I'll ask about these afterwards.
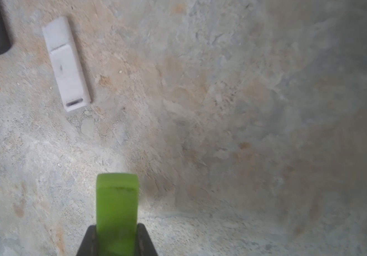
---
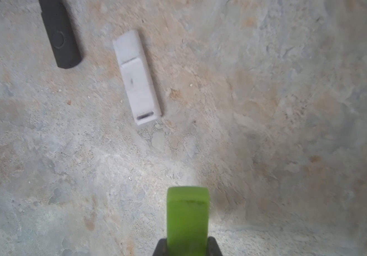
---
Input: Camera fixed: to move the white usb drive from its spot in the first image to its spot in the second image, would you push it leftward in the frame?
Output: No
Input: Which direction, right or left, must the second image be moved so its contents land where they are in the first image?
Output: Left
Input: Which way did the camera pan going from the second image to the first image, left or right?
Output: Right
